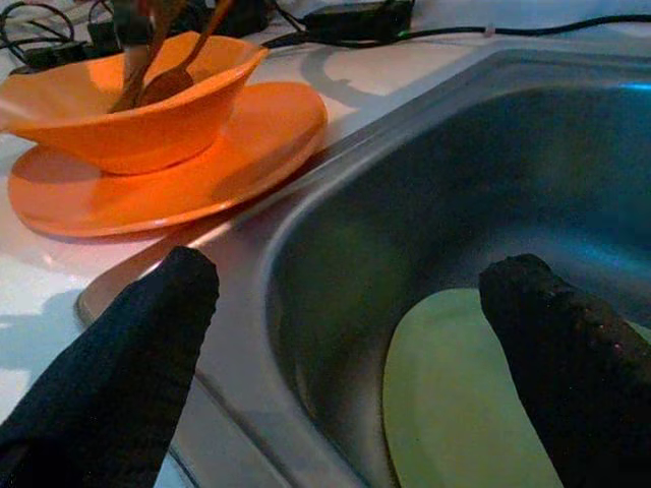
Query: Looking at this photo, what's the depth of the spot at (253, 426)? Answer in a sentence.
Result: Relative to the camera, the spot at (253, 426) sits at a depth of 0.136 m.
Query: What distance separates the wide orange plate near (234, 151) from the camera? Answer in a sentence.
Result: The wide orange plate near (234, 151) appears at a camera distance of 0.293 m.
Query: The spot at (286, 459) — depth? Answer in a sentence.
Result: Relative to the camera, the spot at (286, 459) sits at a depth of 0.125 m.
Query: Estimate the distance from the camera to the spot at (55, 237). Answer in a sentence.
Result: The distance between the lens and the spot at (55, 237) is 0.250 m.
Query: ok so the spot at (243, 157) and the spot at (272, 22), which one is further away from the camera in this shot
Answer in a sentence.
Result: Between the spot at (243, 157) and the spot at (272, 22), the one lying at greater depth is the spot at (272, 22).
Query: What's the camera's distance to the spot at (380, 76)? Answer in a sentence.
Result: From the lens, the spot at (380, 76) is about 0.411 m away.
